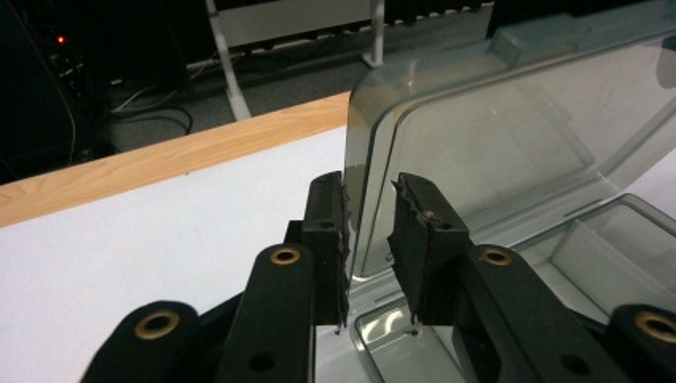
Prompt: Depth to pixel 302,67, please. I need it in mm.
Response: It's about 1922 millimeters away.

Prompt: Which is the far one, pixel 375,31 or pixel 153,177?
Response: Pixel 375,31, it's more distant.

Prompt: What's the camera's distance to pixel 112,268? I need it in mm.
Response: I'd say 245 millimeters.

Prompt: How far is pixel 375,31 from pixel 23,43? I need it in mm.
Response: It comes to 1362 millimeters.

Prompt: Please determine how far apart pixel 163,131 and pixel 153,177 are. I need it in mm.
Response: Close to 1374 millimeters.

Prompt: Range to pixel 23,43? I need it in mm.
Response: Looks like 974 millimeters.

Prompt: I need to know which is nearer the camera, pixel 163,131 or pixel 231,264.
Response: Looks like pixel 231,264.

